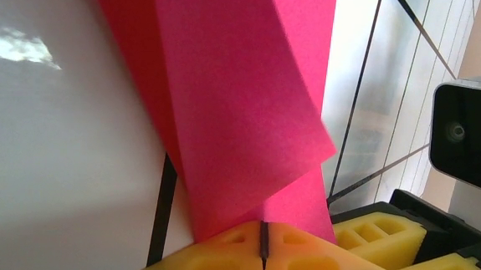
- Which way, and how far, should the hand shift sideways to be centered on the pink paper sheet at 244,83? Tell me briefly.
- Approximately 0.4 cm to the left.
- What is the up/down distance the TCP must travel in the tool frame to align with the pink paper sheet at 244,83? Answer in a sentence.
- You need 4.9 cm up.
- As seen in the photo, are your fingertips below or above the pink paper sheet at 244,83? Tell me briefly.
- The fingertips appear below the pink paper sheet at 244,83 in the photo.
